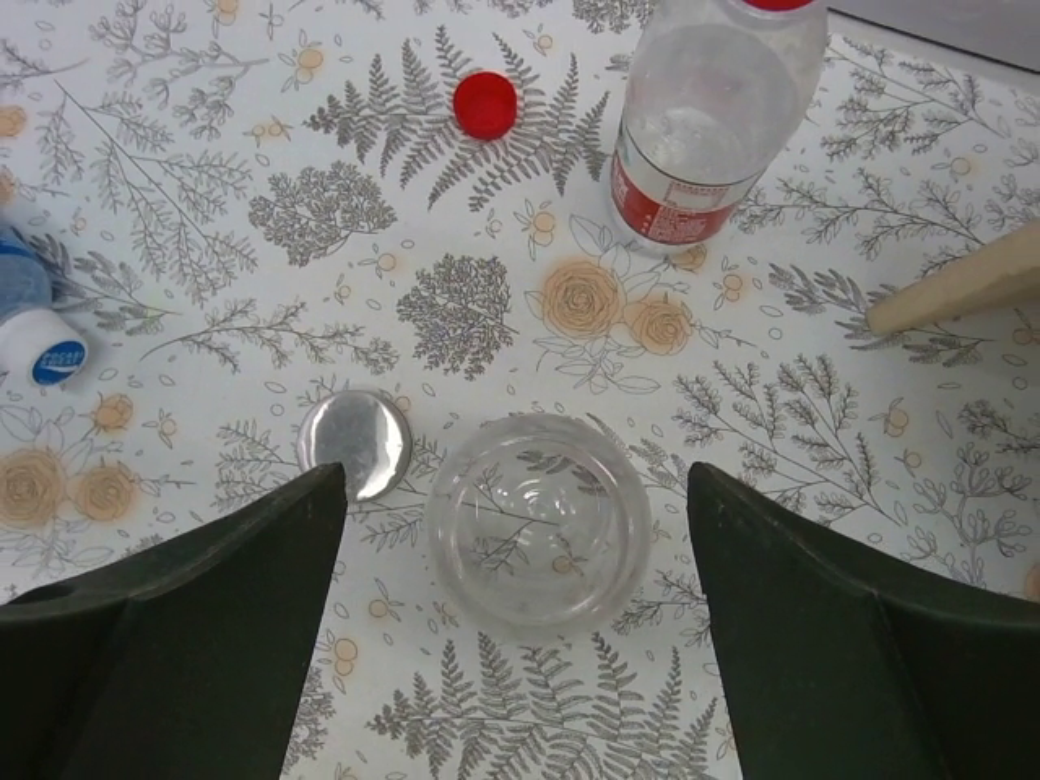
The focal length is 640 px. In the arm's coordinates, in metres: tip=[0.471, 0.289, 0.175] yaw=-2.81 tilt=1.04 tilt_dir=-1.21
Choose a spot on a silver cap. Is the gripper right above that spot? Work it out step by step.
Silver cap: at (355, 429)
Where the gripper would land: (520, 483)
Gap right in the picture ≈ -0.084 m
Gap up in the picture ≈ 0.029 m
Picture right, in the arm's axes = (cos(yaw), sin(yaw)) = (cos(-2.81), sin(-2.81)) = (-0.946, -0.326)
Picture up, in the arm's axes = (-sin(yaw), cos(yaw)) = (0.326, -0.946)
Move = gap right × picture right + gap up × picture up = -0.084 × (-0.946, -0.326) + 0.029 × (0.326, -0.946) = (0.089, 0.000) m
Target = tip + move = (0.471, 0.289) + (0.089, 0.000) = (0.560, 0.289) m
Distance to move = √(0.089² + 0.000²) = 0.089 m
Lined up (within 0.02 m)? 0.089 ≥ 0.02, so no
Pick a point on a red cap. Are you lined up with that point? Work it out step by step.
Red cap: at (485, 96)
Where the gripper would land: (520, 483)
Gap right in the picture ≈ -0.024 m
Gap up in the picture ≈ 0.195 m
Picture right, in the arm's axes = (cos(yaw), sin(yaw)) = (cos(-2.81), sin(-2.81)) = (-0.946, -0.326)
Picture up, in the arm's axes = (-sin(yaw), cos(yaw)) = (0.326, -0.946)
Move = gap right × picture right + gap up × picture up = -0.024 × (-0.946, -0.326) + 0.195 × (0.326, -0.946) = (0.086, -0.177) m
Target = tip + move = (0.471, 0.289) + (0.086, -0.177) = (0.557, 0.112) m
Distance to move = √(0.086² + (-0.177)²) = 0.197 m
Lined up (within 0.02 m)? 0.197 ≥ 0.02, so no
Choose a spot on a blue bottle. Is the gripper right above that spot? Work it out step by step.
Blue bottle: at (41, 350)
Where the gripper would land: (520, 483)
Gap right in the picture ≈ -0.215 m
Gap up in the picture ≈ 0.060 m
Picture right, in the arm's axes = (cos(yaw), sin(yaw)) = (cos(-2.81), sin(-2.81)) = (-0.946, -0.326)
Picture up, in the arm's axes = (-sin(yaw), cos(yaw)) = (0.326, -0.946)
Move = gap right × picture right + gap up × picture up = -0.215 × (-0.946, -0.326) + 0.060 × (0.326, -0.946) = (0.223, 0.013) m
Target = tip + move = (0.471, 0.289) + (0.223, 0.013) = (0.694, 0.302) m
Distance to move = √(0.223² + 0.013²) = 0.223 m
Lined up (within 0.02 m)? 0.223 ≥ 0.02, so no
